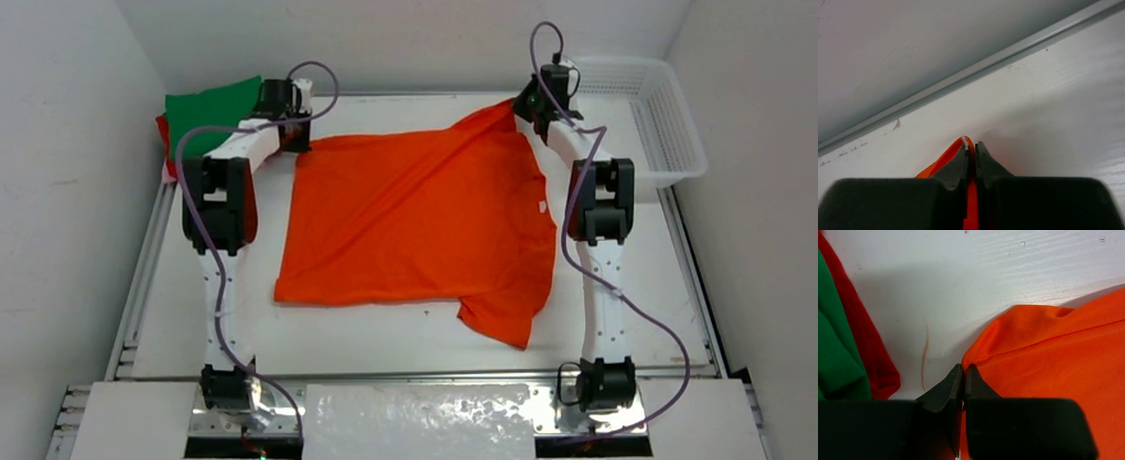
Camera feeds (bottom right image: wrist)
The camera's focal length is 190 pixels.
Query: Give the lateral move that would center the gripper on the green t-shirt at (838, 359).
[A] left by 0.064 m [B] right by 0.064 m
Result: A
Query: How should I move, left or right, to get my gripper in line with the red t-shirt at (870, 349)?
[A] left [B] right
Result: A
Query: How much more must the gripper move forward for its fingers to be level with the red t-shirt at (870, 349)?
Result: 0.009 m
